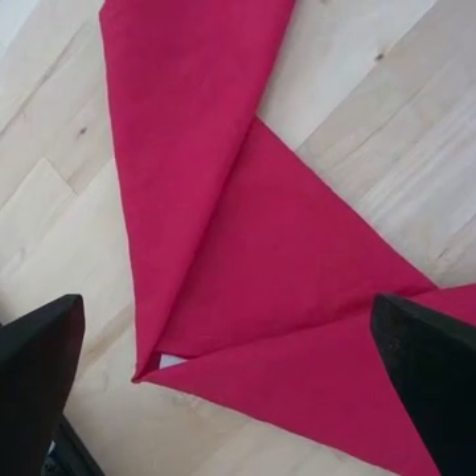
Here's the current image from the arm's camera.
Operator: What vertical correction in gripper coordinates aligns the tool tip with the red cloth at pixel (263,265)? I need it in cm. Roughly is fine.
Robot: The gripper should go 4 centimeters down.
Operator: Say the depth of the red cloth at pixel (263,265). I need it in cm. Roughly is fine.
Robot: I'd say 25 centimeters.
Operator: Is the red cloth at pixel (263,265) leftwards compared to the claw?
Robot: no
